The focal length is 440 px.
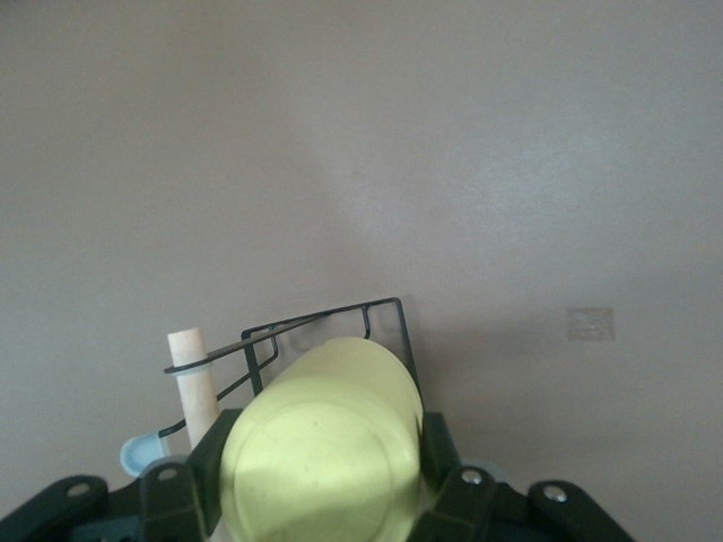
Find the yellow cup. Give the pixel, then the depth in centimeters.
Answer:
(329, 442), 12.1 centimeters

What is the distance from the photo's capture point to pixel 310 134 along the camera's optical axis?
348 mm

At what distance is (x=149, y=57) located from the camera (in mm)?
382

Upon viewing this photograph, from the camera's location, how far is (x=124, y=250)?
392mm

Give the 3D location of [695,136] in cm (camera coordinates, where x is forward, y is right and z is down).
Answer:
(28.5, 21.8, -9.0)

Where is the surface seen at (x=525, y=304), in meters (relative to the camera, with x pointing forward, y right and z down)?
(0.312, 0.116, 0.023)

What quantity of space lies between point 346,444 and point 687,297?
278 mm

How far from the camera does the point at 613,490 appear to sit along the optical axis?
0.988 feet

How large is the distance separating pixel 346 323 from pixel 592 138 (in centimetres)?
22.2

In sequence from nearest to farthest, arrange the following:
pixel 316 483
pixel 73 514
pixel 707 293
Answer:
pixel 73 514
pixel 316 483
pixel 707 293

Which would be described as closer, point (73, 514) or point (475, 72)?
point (73, 514)

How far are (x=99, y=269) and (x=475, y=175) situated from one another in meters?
0.341

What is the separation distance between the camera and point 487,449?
321 mm

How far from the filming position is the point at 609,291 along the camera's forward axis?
11.78 inches

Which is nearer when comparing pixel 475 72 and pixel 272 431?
pixel 272 431

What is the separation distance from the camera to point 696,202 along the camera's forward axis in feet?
0.936

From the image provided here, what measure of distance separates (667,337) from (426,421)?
0.236 m

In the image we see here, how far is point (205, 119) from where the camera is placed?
0.370m
